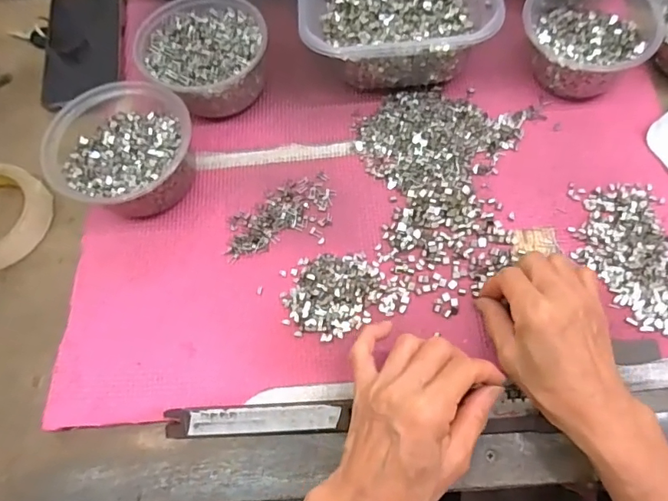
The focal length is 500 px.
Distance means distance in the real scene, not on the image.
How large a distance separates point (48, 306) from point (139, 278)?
0.08m

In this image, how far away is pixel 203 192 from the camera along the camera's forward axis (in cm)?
46.3

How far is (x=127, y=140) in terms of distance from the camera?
1.511 feet

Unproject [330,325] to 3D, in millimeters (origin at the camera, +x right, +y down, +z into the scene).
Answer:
(-1, 59, 389)

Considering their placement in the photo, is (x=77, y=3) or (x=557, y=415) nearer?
(x=557, y=415)

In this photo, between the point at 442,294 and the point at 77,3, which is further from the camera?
the point at 77,3

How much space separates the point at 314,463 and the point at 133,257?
0.23 m

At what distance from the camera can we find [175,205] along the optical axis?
0.46 m

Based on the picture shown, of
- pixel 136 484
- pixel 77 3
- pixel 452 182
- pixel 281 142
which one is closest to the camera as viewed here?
pixel 136 484

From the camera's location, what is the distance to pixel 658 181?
402 millimetres

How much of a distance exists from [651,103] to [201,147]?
16.56 inches

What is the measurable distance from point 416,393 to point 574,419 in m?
0.10

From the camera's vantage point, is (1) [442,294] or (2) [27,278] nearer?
(1) [442,294]

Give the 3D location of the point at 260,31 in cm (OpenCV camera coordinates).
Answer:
(-6.3, -19.6, 46.4)

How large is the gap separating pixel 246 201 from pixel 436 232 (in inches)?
6.64

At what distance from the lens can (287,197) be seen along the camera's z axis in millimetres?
445

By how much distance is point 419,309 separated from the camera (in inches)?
15.20

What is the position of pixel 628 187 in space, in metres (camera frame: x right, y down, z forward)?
(0.254, -0.054, 0.401)

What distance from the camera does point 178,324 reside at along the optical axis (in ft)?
1.34

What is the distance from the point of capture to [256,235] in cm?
43.1

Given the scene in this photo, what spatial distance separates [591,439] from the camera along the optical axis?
277 millimetres

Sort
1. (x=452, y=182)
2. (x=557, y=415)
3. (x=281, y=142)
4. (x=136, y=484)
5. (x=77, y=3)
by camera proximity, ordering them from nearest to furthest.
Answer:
1. (x=557, y=415)
2. (x=136, y=484)
3. (x=452, y=182)
4. (x=281, y=142)
5. (x=77, y=3)

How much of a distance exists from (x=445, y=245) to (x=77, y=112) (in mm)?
328
